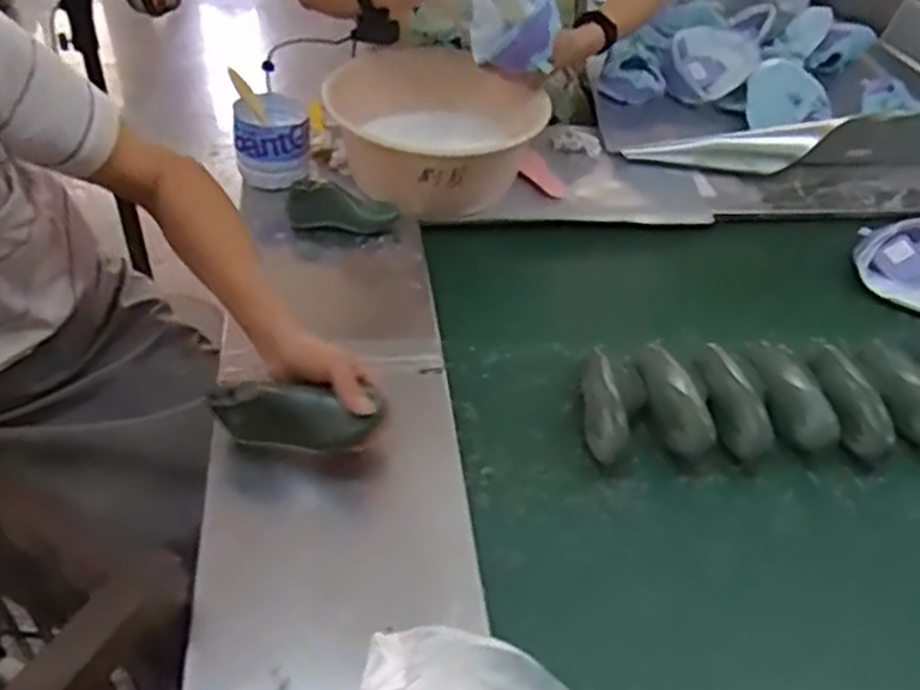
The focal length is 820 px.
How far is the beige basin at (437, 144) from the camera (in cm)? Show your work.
Edges: (323, 107), (552, 107)
True size ≈ 32.6 cm
Apparent size = 552 − 323 = 229 px
Distance = focal length × true size / apparent size = 820 × 32.6 / 229 = 116.7 cm
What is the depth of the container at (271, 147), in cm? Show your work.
Edges: (271, 92), (271, 190)
True size ≈ 13.7 cm
Apparent size = 190 − 92 = 98 px
Distance = focal length × true size / apparent size = 820 × 13.7 / 98 = 114.6 cm
